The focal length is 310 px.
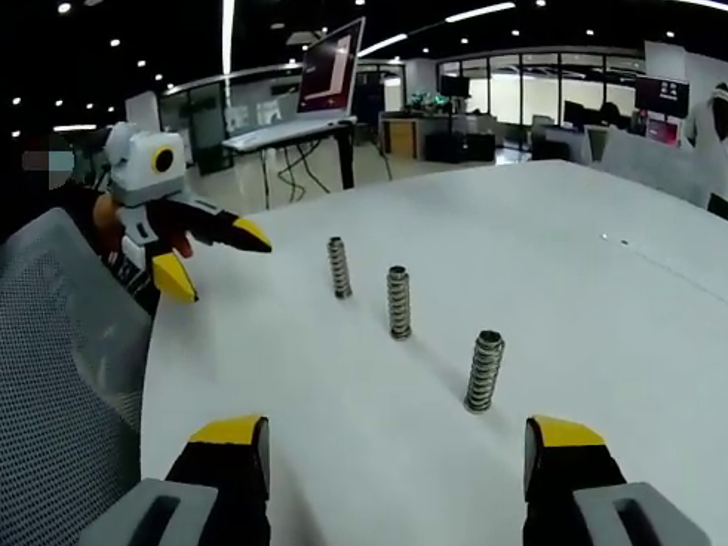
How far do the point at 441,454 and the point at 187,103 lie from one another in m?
6.740

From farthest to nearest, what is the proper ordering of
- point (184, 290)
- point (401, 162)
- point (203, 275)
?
point (401, 162)
point (203, 275)
point (184, 290)

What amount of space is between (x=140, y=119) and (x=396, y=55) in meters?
5.135

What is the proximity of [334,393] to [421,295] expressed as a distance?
0.134 m

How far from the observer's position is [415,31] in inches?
184.36

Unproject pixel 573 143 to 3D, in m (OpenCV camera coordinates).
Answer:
(2.371, -1.545, 2.828)

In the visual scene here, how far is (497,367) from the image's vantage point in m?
0.158

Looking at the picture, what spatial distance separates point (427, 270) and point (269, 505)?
273 mm

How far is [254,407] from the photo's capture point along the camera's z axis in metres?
0.196

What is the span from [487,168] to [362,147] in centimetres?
478.6

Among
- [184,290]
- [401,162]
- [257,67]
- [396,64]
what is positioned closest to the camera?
[184,290]

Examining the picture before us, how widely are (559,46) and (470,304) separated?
597.6 cm

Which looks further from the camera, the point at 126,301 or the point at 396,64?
the point at 396,64

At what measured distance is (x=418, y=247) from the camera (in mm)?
391

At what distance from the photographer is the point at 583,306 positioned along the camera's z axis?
0.808ft

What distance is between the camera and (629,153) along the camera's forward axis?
76.9 centimetres

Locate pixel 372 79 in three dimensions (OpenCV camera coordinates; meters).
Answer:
(0.115, -3.872, 5.447)

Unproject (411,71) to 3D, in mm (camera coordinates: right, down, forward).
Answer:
(892, -4127, 5452)

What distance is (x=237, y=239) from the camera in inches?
10.85

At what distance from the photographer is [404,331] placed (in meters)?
0.241

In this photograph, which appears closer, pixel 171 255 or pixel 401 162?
pixel 171 255

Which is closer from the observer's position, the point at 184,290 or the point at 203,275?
the point at 184,290

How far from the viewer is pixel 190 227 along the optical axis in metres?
0.281
